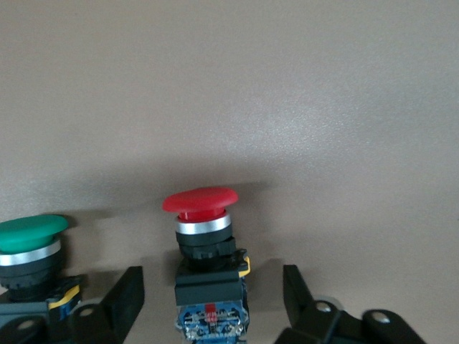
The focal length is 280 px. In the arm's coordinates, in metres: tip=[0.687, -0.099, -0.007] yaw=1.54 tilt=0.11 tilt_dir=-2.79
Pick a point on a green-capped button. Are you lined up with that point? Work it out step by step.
Green-capped button: at (24, 234)
Where the gripper would land: (212, 274)
Error right in the picture ≈ -0.097 m
Error up in the picture ≈ 0.029 m
Picture right, in the arm's axes = (cos(yaw), sin(yaw)) = (cos(1.54), sin(1.54)) = (0.031, 1.000)
Picture up, in the arm's axes = (-sin(yaw), cos(yaw)) = (-1.000, 0.031)
Move = error right × picture right + error up × picture up = -0.097 × (0.031, 1.000) + 0.029 × (-1.000, 0.031) = (-0.032, -0.096) m
Target = tip + move = (0.687, -0.099) + (-0.032, -0.096) = (0.655, -0.195) m
Distance to move = √((-0.032)² + (-0.096)²) = 0.101 m
Lined up (within 0.02 m)? 0.101 ≥ 0.02, so no
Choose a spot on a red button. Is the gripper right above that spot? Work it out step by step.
Red button: at (201, 204)
Where the gripper would land: (212, 274)
Error right in the picture ≈ -0.003 m
Error up in the picture ≈ 0.044 m
Picture right, in the arm's axes = (cos(yaw), sin(yaw)) = (cos(1.54), sin(1.54)) = (0.031, 1.000)
Picture up, in the arm's axes = (-sin(yaw), cos(yaw)) = (-1.000, 0.031)
Move = error right × picture right + error up × picture up = -0.003 × (0.031, 1.000) + 0.044 × (-1.000, 0.031) = (-0.044, -0.002) m
Target = tip + move = (0.687, -0.099) + (-0.044, -0.002) = (0.643, -0.101) m
Distance to move = √((-0.044)² + (-0.002)²) = 0.044 m
Lined up (within 0.02 m)? 0.044 ≥ 0.02, so no
